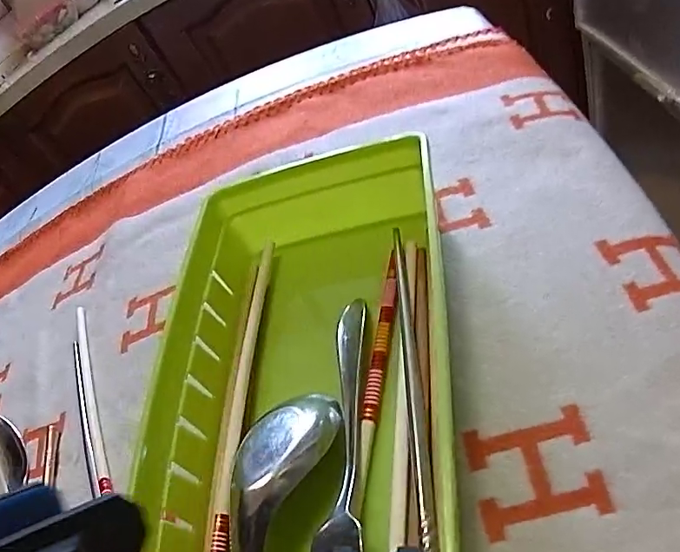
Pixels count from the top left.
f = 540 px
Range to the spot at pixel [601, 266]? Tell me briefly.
The depth of the spot at pixel [601, 266] is 21.9 cm.
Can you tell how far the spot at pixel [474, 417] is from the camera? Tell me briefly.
The depth of the spot at pixel [474, 417] is 19.3 cm.
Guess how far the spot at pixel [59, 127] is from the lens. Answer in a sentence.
Relative to the camera, the spot at pixel [59, 127] sits at a depth of 92.0 cm.
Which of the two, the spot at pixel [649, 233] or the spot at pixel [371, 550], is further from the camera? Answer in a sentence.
Comparing how far the spot at pixel [649, 233] and the spot at pixel [371, 550] are from the camera, the farther is the spot at pixel [649, 233].
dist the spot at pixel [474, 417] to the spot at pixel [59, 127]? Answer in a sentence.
distance from the spot at pixel [474, 417] to the spot at pixel [59, 127] is roughly 101.1 cm
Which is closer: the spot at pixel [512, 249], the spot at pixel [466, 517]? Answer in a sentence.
Measured from the camera, the closer of the spot at pixel [512, 249] and the spot at pixel [466, 517] is the spot at pixel [466, 517].
